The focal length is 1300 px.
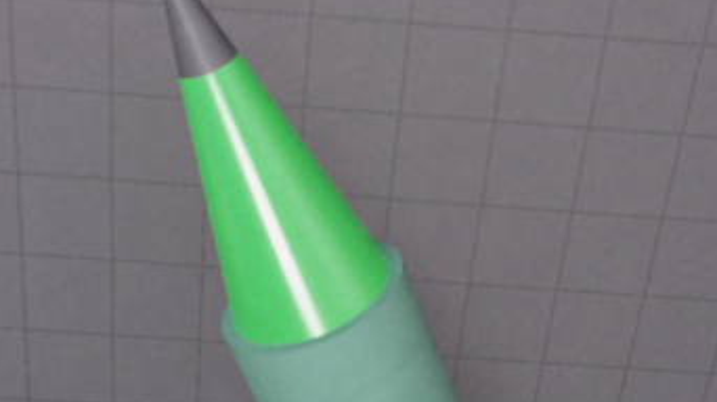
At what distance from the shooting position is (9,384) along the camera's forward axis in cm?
12.7

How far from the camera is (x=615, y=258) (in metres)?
0.122

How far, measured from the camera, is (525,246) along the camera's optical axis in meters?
0.121

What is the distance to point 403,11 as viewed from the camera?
11.1 centimetres

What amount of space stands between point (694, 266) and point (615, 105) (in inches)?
0.74

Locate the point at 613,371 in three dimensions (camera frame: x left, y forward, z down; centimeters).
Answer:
(-2.5, 12.8, 1.7)

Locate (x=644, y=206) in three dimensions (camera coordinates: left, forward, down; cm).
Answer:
(-2.6, 12.0, 0.1)

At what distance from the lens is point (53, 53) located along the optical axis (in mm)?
112

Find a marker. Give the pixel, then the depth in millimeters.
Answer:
(346, 369), 107 millimeters

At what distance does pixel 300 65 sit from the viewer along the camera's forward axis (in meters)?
0.113

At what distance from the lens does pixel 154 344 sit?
125mm

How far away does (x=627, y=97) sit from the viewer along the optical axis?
4.51 inches
